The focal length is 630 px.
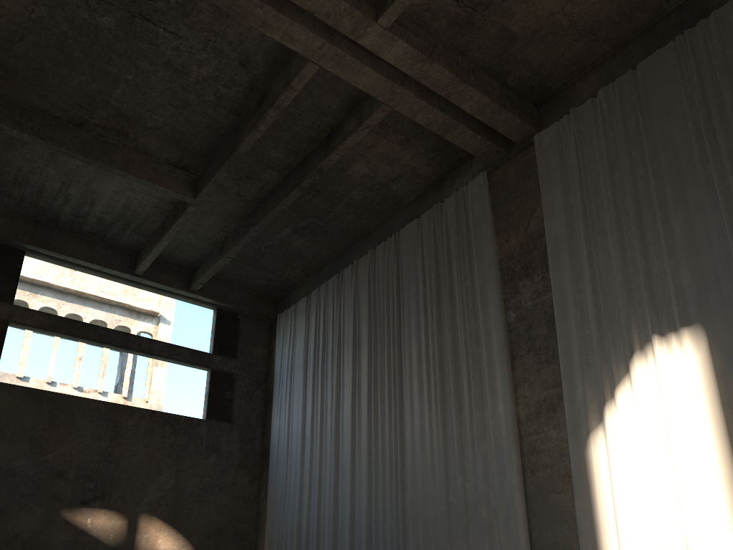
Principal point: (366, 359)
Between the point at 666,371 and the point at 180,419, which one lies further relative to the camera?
the point at 180,419

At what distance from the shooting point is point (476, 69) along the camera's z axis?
10152 millimetres

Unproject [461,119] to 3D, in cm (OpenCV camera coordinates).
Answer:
(161, -408, 1070)

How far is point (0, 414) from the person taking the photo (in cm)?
1301

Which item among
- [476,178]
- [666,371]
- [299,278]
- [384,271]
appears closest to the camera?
[666,371]

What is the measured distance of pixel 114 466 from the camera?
1409 centimetres

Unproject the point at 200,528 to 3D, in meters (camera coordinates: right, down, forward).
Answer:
(-3.91, 3.98, 14.85)

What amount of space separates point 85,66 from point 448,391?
8.06 meters

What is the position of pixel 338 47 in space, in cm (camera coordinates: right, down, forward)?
(-42, -459, 924)

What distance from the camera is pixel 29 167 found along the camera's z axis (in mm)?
12527

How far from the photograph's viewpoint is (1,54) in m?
9.98

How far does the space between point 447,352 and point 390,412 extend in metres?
1.77

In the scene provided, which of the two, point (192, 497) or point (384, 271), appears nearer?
point (384, 271)

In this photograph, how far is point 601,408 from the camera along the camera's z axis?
8.51 metres

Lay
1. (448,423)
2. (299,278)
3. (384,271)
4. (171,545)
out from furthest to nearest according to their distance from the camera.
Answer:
(299,278)
(171,545)
(384,271)
(448,423)

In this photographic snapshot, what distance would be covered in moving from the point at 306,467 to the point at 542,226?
7406mm

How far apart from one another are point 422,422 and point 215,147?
6506 mm

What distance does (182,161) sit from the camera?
12356 millimetres

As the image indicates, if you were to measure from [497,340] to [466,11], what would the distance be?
4.97 m

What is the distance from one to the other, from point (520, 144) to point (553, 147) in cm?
94

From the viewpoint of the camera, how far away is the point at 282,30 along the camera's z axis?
8.93m

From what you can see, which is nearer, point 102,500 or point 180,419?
point 102,500

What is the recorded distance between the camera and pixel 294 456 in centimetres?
1473
